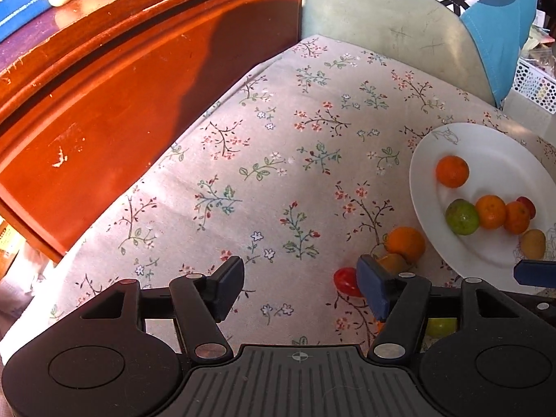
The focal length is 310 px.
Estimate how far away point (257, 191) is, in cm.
27.1
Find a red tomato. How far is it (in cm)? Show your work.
Position in the image: (344, 281)
Edge pixels: (342, 267), (349, 296)
Span in the image = √((349 - 342)² + (296 - 267)²) = 30 px
Actual span ≈ 2.2 cm
Depth = focal length × actual span / span in the image = 310 × 2.2 / 30 = 22.7 cm
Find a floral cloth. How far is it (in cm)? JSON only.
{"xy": [284, 160], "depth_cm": 29.2}
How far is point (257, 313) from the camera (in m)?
0.208
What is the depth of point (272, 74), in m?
0.363
